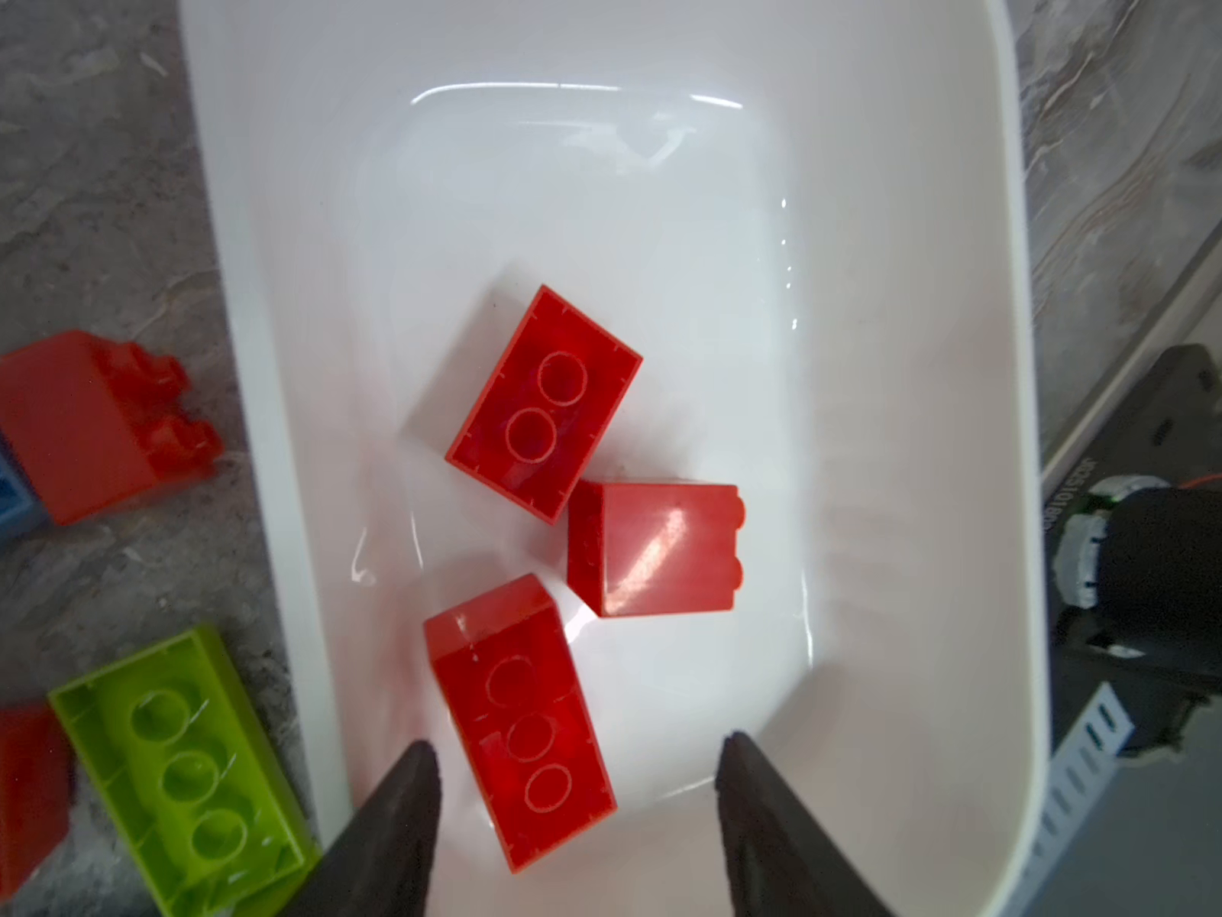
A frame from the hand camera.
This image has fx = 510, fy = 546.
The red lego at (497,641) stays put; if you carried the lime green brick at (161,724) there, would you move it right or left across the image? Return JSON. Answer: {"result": "right"}
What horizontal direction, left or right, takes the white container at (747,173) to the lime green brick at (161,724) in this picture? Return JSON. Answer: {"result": "left"}
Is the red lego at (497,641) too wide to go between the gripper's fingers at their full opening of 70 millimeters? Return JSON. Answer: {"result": false}
